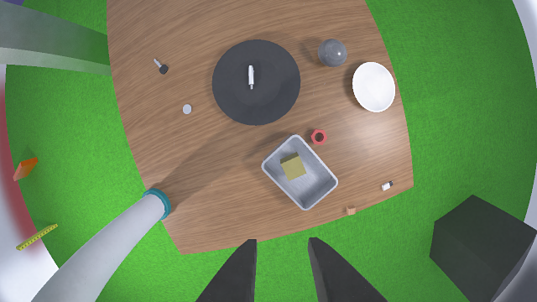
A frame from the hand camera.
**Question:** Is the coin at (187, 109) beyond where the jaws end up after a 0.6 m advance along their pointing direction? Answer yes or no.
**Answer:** no

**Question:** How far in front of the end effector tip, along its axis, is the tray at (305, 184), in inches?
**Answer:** 11.1 in

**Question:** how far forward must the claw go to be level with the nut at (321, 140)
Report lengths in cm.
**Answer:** 27.6 cm

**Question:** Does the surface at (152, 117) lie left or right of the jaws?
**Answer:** left

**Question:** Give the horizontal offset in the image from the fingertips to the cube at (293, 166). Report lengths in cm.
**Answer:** 3.7 cm to the right

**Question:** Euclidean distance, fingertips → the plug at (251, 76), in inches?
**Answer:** 13.2 in

